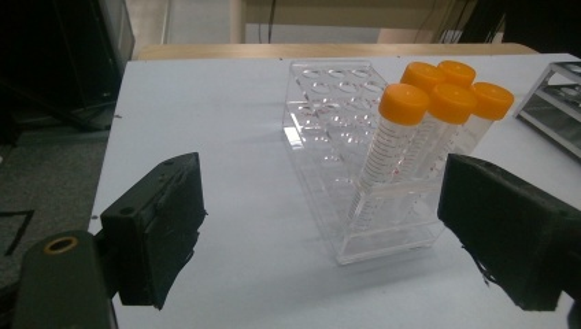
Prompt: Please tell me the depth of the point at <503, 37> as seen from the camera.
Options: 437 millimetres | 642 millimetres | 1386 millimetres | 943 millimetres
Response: 1386 millimetres

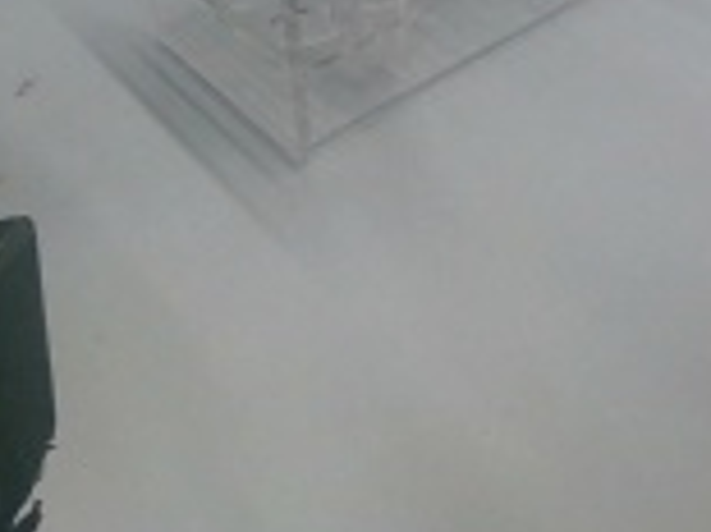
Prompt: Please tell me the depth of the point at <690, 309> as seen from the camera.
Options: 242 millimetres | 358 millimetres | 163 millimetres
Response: 242 millimetres

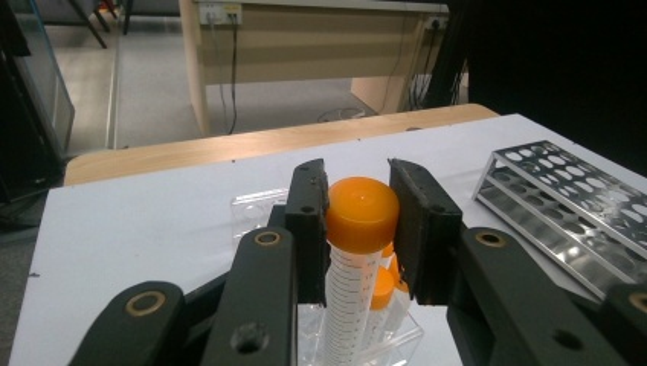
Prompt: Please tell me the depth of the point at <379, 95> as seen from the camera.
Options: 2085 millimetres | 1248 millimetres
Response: 2085 millimetres

